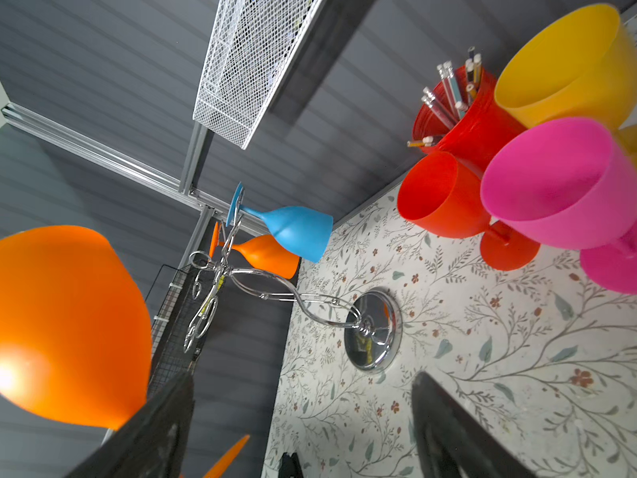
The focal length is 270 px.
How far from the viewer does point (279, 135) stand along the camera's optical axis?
0.637 metres

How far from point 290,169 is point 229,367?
22.23 inches

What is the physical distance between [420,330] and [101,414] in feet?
1.395

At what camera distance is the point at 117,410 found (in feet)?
0.468

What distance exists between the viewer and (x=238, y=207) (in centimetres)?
42.8

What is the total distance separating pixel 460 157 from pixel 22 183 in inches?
39.35

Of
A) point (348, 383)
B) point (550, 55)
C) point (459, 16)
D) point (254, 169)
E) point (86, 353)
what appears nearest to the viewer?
point (86, 353)

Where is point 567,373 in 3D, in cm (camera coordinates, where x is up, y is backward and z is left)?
(-12.7, -29.0, -25.0)

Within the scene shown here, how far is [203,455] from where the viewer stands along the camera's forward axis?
681 mm

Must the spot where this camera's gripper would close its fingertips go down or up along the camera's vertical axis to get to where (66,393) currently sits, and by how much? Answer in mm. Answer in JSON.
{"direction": "down", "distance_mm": 27}

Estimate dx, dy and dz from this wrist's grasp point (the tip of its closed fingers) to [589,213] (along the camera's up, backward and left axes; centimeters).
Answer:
(6.5, -9.8, -19.0)

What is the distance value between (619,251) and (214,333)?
2.718ft

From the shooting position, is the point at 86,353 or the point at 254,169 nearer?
the point at 86,353

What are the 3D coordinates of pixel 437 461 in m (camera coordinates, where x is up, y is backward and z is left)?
(-0.062, -0.084, -0.035)

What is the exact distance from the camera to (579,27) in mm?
242

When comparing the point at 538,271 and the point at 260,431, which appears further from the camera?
the point at 260,431

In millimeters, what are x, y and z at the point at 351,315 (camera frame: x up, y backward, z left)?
(-154, -589, -69)

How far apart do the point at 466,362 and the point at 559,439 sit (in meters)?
0.107

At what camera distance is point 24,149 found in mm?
671

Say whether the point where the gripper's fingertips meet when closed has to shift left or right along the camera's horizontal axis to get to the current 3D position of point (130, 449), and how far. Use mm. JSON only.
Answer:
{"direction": "left", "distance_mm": 35}

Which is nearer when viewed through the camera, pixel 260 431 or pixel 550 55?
pixel 550 55

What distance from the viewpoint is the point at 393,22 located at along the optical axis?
1.391 ft

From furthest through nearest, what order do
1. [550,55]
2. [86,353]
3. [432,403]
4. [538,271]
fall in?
[538,271] → [550,55] → [86,353] → [432,403]

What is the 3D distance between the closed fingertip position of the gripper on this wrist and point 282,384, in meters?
0.773

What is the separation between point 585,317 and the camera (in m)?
0.294

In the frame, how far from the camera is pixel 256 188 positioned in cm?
81.8

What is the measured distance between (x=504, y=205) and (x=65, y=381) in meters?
0.336
